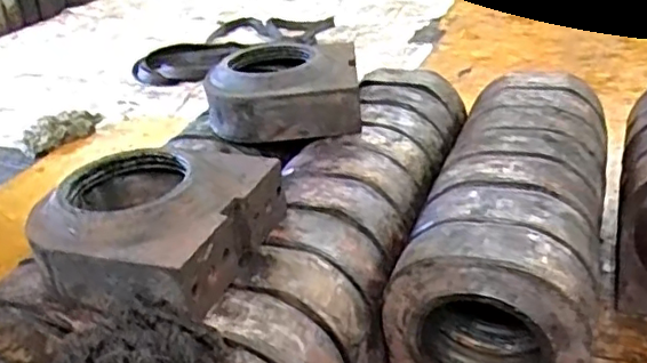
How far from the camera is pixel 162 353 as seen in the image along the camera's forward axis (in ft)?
2.494

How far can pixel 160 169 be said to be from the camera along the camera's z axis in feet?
3.599

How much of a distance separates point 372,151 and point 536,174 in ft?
0.981

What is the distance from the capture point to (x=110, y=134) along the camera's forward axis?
228.8 centimetres

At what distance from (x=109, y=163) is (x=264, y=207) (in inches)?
9.92

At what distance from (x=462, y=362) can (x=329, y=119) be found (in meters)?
0.497

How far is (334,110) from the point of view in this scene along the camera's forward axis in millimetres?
1270

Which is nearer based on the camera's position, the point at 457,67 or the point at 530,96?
the point at 530,96

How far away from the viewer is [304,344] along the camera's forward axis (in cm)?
86.3

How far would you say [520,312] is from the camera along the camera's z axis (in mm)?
891

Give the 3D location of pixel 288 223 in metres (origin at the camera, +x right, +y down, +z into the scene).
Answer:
(-0.054, 0.064, 1.053)

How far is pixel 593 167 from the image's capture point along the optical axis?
1.185 m

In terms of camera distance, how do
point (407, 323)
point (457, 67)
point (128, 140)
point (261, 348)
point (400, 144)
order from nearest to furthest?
1. point (261, 348)
2. point (407, 323)
3. point (400, 144)
4. point (128, 140)
5. point (457, 67)

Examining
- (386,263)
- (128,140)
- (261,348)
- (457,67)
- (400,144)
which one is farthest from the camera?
(457,67)

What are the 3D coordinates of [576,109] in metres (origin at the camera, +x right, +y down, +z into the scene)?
(0.499, -0.143, 1.348)

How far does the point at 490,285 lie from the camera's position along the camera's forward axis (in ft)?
2.962

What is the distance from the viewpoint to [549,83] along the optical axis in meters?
1.409

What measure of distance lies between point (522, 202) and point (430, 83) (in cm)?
55.5

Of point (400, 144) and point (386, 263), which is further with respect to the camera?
point (400, 144)

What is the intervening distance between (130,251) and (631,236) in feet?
2.716

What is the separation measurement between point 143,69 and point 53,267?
2.072 metres

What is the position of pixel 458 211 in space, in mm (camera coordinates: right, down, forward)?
(202, 45, 1023)

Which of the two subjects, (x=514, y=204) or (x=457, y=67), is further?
(x=457, y=67)
